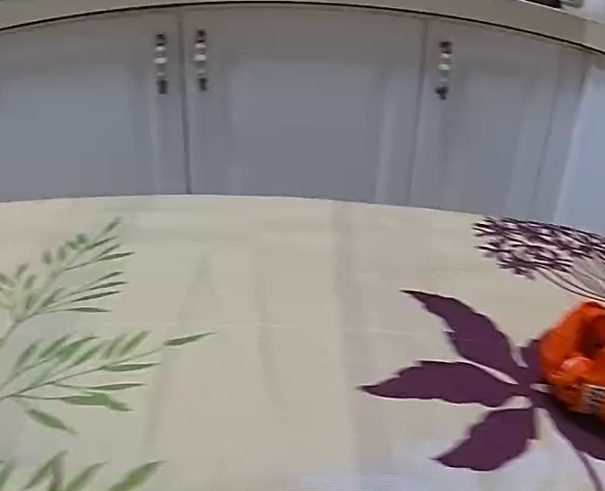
Tell me: pixel (x=299, y=123) or pixel (x=524, y=302), which is nearer the camera?
(a) pixel (x=524, y=302)
(b) pixel (x=299, y=123)
a
Tell me how far into the scene pixel (x=27, y=16) sits, measured from the camera.
(a) 434 millimetres
(b) 882 millimetres
b
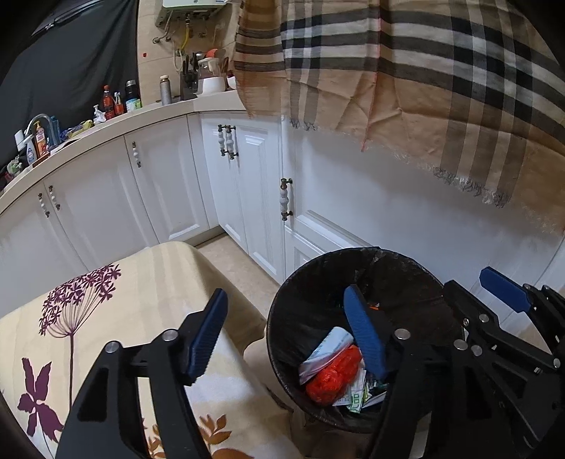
Tell me: pixel (x=450, y=133) or pixel (x=299, y=368), which is nearer the camera?
(a) pixel (x=299, y=368)
(b) pixel (x=450, y=133)
b
Tell me how far into the scene pixel (x=218, y=326) sits, measured from the camera.
(a) 96 millimetres
(b) 340 millimetres
(c) 181 millimetres
a
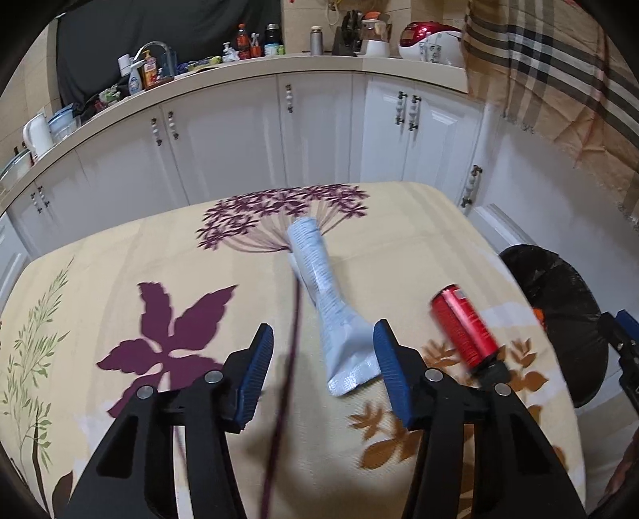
Tell me: pixel (x=141, y=307) or pixel (x=176, y=248), which is nearer the camera?
(a) pixel (x=176, y=248)
(b) pixel (x=141, y=307)
b
Tell me how far into the scene pixel (x=481, y=143) sits, measured from the camera.
(a) 837 millimetres
(b) 1648 millimetres
(c) 425 millimetres
c
